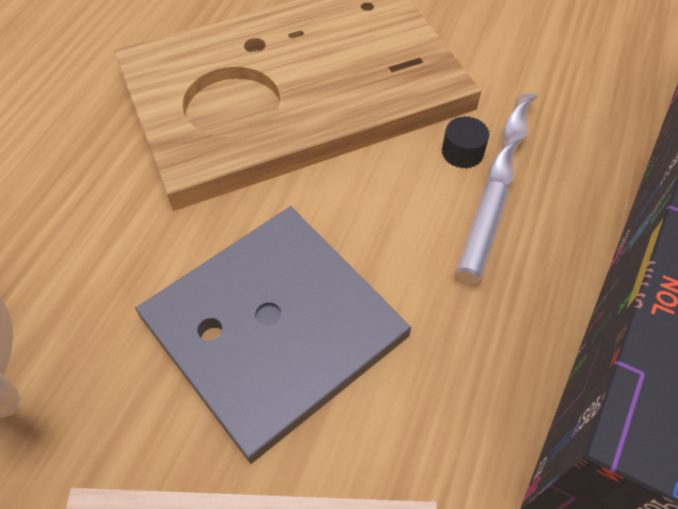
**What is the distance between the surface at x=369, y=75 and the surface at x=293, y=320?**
0.137 m

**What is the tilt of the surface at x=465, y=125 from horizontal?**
0 degrees

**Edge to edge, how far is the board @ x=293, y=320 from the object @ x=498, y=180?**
0.032 m

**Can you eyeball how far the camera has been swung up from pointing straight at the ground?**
32 degrees

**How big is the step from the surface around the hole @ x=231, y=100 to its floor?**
0.008 m

